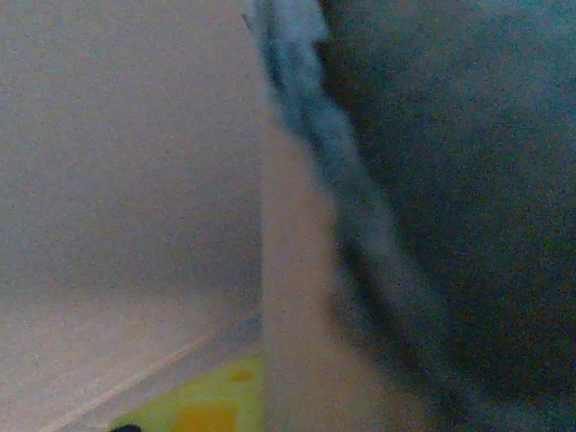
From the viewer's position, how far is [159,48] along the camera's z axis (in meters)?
0.174

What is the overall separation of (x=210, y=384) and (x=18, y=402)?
0.111 meters

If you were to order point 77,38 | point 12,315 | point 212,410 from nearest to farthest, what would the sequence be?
point 212,410
point 12,315
point 77,38

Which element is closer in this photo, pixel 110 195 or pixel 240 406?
pixel 240 406

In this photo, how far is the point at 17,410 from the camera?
146 millimetres

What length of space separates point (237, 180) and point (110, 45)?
0.243ft

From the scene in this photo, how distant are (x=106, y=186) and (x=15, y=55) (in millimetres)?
61

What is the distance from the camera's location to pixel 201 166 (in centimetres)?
16.9

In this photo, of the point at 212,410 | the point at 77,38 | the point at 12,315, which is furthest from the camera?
the point at 77,38

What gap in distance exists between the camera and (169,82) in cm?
17.2

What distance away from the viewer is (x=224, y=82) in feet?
0.576

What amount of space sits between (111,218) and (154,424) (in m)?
0.109

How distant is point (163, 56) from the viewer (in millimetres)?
174

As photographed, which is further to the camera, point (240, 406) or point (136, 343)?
point (136, 343)

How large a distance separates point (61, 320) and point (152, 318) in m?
0.031

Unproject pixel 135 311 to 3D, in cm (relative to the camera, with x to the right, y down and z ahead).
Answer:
(-5.7, 3.5, 15.9)

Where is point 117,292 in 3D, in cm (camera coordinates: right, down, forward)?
(-6.3, 2.8, 15.7)

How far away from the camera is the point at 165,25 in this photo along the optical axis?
0.579 ft

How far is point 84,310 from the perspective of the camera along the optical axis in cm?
15.4

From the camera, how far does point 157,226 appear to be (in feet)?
0.535

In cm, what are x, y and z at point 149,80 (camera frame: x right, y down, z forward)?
(-5.5, -5.3, 17.1)

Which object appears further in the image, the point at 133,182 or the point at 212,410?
the point at 133,182
